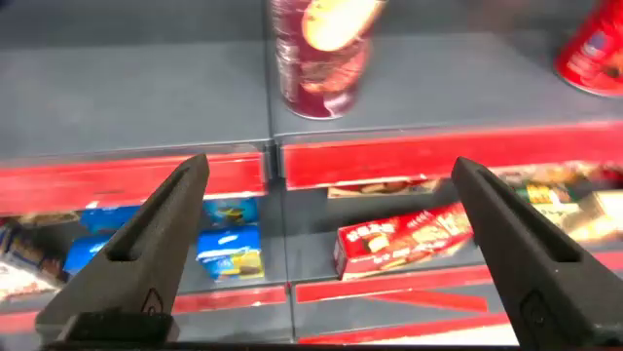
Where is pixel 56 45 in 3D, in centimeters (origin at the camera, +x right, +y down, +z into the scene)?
(-26.8, -14.0, 33.4)

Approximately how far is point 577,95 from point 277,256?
1.662ft

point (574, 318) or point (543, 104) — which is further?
point (543, 104)

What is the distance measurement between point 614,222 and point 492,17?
1.414ft

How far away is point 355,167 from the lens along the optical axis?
262 millimetres

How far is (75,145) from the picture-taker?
0.265 m

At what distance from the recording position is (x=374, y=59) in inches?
12.19

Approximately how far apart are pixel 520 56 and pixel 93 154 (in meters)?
0.412

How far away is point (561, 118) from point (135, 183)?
36.7 cm

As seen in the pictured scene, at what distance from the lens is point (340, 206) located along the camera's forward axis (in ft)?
2.204

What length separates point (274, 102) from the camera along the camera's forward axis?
284mm

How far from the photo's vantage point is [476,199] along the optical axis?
10.7 centimetres

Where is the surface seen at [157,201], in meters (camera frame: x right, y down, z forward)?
(-0.045, 0.007, 0.093)

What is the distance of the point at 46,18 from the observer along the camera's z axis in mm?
359

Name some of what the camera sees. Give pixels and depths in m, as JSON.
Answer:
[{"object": "maroon can", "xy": [322, 54], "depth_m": 0.215}]

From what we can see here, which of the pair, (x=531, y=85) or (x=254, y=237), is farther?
(x=254, y=237)

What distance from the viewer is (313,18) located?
19.4 centimetres

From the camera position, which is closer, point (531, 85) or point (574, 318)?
point (574, 318)
